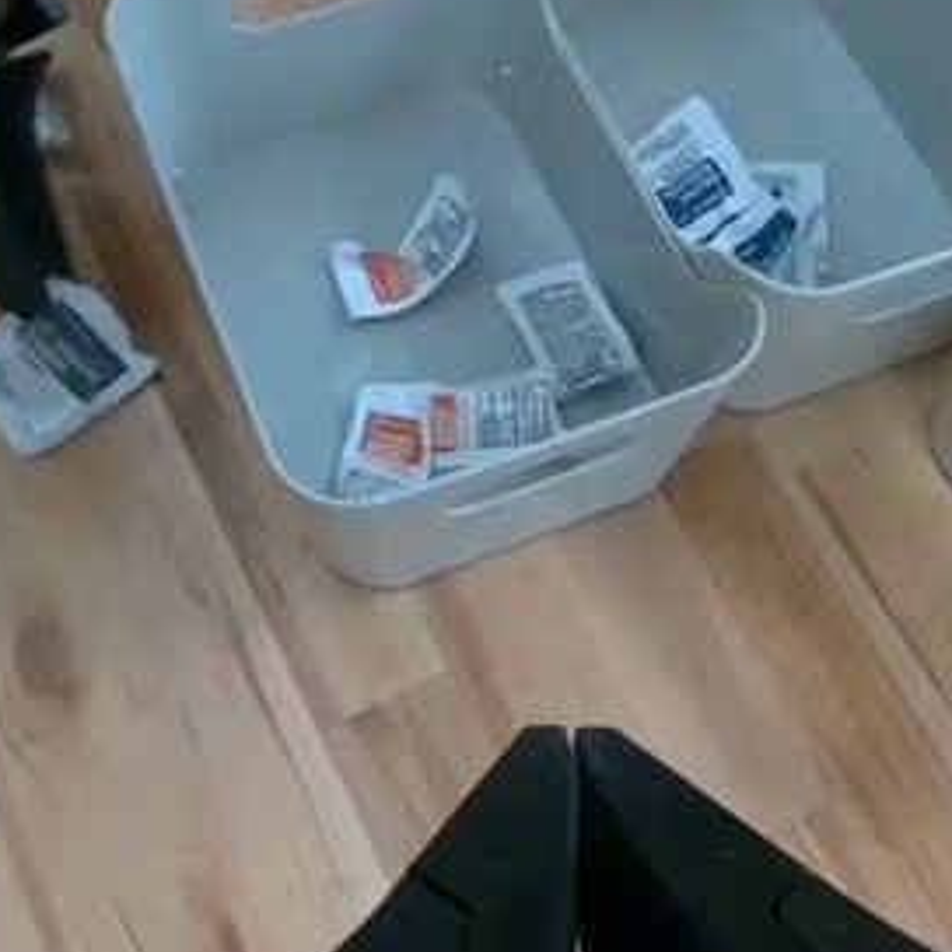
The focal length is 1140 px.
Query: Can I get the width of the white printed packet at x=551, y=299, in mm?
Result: approx. 31 mm
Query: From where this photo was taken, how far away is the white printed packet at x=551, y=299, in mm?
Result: approx. 387 mm
